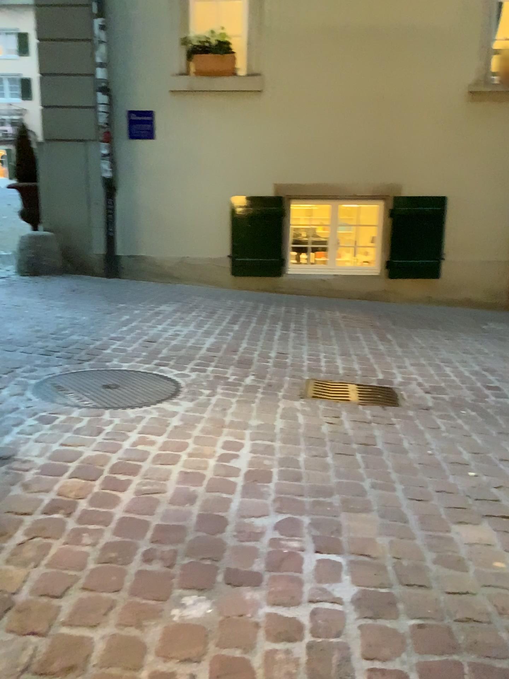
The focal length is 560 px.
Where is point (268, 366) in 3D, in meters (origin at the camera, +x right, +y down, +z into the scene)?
(0.09, 0.20, 3.36)

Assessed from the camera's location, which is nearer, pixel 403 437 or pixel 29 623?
pixel 29 623

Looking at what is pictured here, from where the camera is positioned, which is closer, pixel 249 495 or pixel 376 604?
pixel 376 604

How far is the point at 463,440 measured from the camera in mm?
2361

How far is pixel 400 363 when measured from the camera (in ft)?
11.8

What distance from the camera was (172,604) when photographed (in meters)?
1.30

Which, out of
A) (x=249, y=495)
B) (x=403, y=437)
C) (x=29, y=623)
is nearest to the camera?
(x=29, y=623)

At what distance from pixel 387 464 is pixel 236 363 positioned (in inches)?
56.6

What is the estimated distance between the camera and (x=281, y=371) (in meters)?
3.28

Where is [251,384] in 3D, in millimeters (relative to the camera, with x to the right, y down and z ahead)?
(-8, 279, 2973)

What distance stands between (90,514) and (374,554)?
2.66 feet

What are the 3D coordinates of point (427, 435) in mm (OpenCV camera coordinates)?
(747, 443, 2416)

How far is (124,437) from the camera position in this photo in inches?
84.7

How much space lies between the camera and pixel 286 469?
1.98m

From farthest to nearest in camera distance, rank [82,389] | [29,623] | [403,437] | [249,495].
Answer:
1. [82,389]
2. [403,437]
3. [249,495]
4. [29,623]

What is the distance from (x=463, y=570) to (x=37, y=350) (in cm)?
268

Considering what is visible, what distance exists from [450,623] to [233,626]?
0.49 meters

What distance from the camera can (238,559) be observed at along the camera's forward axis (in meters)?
1.46

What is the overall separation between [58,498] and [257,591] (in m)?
0.71

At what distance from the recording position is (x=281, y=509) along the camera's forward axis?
171 cm

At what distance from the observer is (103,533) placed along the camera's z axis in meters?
1.55

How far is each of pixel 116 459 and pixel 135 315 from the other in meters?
2.61

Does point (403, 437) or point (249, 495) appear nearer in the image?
point (249, 495)
